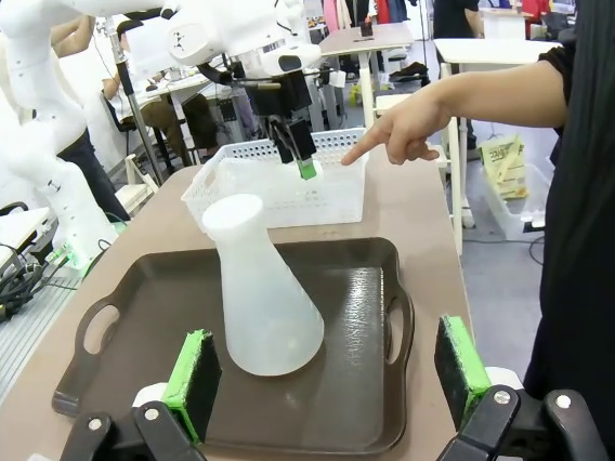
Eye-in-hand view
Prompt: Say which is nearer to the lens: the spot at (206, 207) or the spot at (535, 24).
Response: The spot at (206, 207) is in front.

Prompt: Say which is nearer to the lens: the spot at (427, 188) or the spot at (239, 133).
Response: The spot at (427, 188) is in front.

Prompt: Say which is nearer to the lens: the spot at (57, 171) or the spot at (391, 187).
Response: The spot at (391, 187) is in front.

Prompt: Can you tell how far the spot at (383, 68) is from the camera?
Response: 4.280 metres, roughly.

